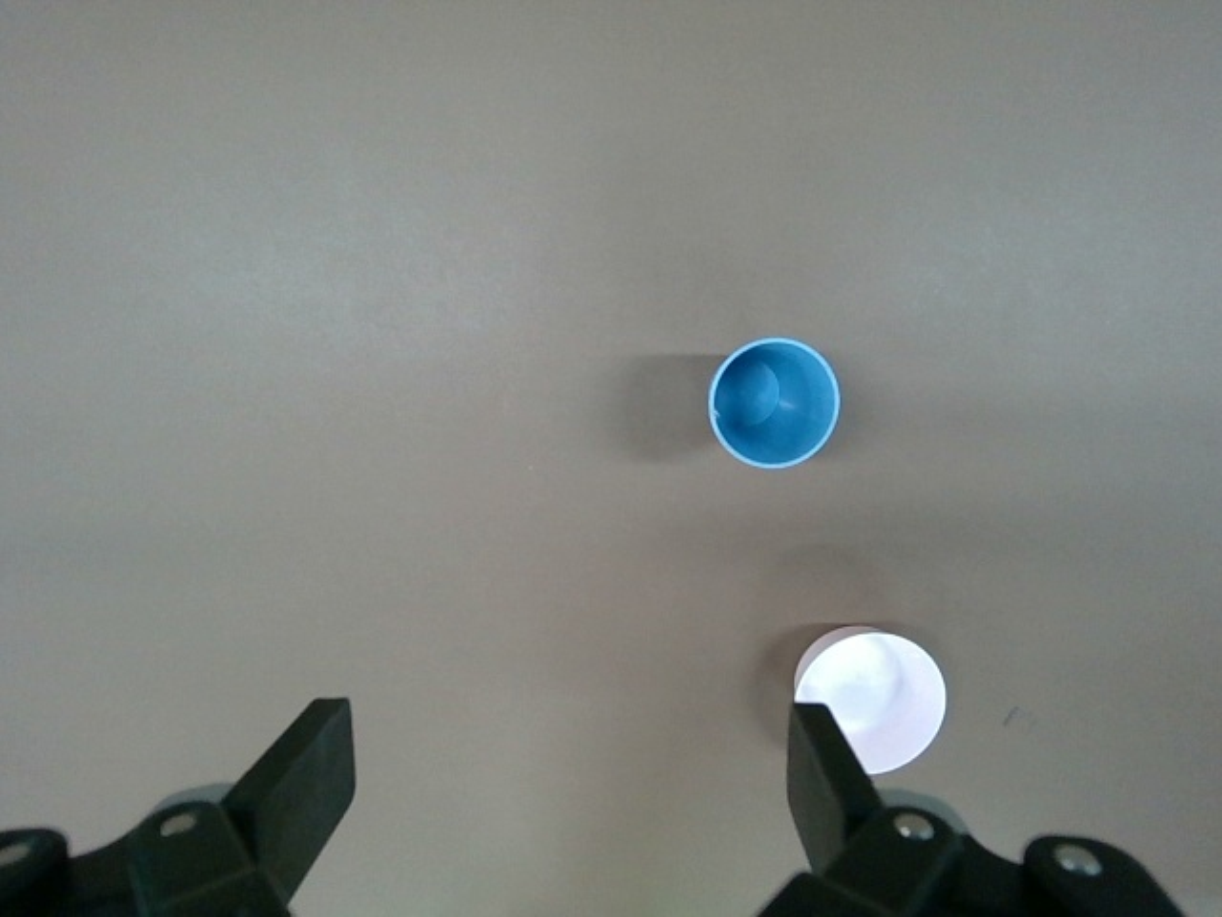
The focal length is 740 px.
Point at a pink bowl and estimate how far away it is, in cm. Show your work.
Position in the image: (869, 698)
Endpoints: (821, 638), (930, 745)
Size in pixels = sqrt((930 - 821)^2 + (745 - 638)^2) = 153 px
True size: about 12.1 cm
Distance from the camera = focal length * true size / size in pixels = 740 * 12.1 / 153 = 58.5 cm
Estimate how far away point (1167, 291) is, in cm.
56.9
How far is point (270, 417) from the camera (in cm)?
58.0
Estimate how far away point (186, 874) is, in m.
0.09
